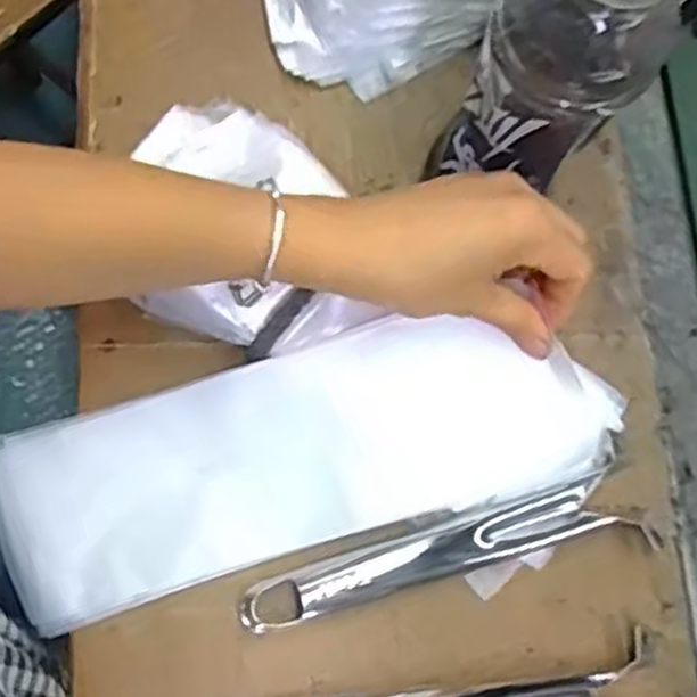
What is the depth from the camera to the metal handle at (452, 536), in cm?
44.1
